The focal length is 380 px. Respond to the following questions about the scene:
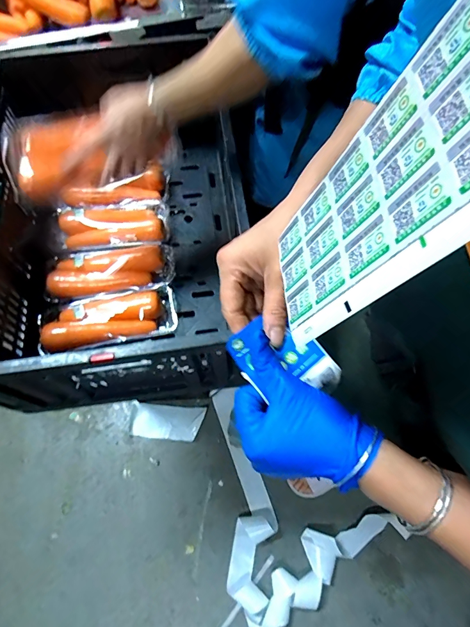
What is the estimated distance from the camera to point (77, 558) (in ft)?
3.442

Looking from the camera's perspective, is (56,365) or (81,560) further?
(81,560)

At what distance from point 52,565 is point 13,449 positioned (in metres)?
0.363

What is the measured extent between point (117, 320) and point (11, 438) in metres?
0.833

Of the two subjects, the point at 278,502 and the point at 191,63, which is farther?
the point at 278,502

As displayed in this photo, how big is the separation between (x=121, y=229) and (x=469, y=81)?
688mm

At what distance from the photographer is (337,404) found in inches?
10.30

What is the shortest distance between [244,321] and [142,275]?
1.454 feet

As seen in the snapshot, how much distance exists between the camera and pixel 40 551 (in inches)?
41.50

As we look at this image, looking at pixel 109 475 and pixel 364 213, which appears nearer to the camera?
pixel 364 213

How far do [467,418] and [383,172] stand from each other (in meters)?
0.146

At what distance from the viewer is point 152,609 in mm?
1007

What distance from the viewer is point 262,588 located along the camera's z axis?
3.285 ft

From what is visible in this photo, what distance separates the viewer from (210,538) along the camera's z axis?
107.6 centimetres

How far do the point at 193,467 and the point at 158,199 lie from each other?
0.804 meters

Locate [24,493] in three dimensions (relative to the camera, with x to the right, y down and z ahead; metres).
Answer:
(-0.637, 0.544, 1.135)

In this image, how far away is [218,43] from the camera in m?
0.427

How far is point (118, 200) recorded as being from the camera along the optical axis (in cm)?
75.5

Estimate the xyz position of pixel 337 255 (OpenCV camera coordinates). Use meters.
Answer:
(0.047, -0.027, 0.173)

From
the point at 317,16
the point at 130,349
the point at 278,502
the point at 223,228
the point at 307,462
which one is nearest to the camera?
the point at 307,462

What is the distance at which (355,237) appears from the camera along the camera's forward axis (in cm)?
16.2

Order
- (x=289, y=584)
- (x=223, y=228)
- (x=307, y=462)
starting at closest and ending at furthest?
(x=307, y=462) < (x=223, y=228) < (x=289, y=584)

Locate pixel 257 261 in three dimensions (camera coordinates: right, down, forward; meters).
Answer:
(0.017, -0.040, 0.289)
